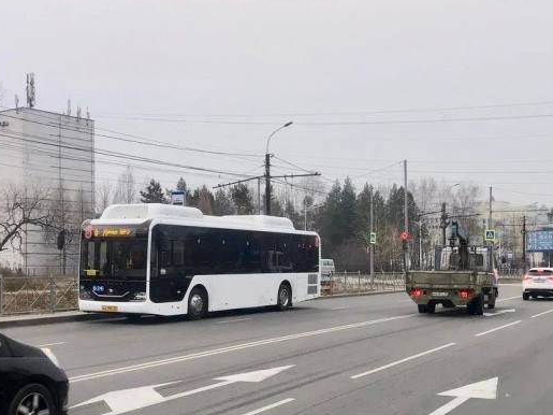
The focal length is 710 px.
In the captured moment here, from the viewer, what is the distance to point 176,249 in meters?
21.0

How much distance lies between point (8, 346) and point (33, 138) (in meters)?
57.1

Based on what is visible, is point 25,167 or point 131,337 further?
point 25,167

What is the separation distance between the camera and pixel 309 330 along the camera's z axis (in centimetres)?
1786

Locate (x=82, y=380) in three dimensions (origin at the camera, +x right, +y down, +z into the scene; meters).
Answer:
(-2.86, 2.55, 10.53)

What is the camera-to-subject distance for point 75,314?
23185 millimetres

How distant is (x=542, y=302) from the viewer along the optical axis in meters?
31.4

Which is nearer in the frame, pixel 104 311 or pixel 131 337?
pixel 131 337

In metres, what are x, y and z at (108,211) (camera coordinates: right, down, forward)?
(-5.06, 0.14, 21.90)

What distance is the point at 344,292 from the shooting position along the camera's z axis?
40.0 m

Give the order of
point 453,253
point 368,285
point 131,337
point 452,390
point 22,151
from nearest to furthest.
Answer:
point 452,390
point 131,337
point 453,253
point 368,285
point 22,151

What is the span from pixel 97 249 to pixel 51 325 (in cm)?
260

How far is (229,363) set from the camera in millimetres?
11975

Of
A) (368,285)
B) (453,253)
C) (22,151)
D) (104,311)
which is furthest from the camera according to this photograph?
(22,151)

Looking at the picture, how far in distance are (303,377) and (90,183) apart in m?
74.4

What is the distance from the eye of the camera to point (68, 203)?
244 ft

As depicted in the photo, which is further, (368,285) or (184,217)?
(368,285)

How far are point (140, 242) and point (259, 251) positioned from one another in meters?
5.43

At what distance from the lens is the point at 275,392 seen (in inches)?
369

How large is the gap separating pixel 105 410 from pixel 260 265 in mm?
16496

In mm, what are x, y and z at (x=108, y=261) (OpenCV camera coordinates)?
(-4797, 1582, 20666)

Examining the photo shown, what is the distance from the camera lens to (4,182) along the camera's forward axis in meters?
77.2

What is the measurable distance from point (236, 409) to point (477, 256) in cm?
1795
